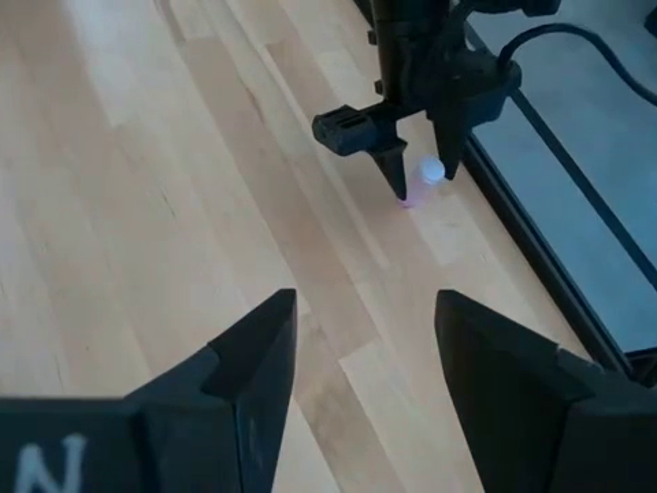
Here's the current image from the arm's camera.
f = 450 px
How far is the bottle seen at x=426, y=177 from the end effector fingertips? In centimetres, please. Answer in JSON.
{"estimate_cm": 32}
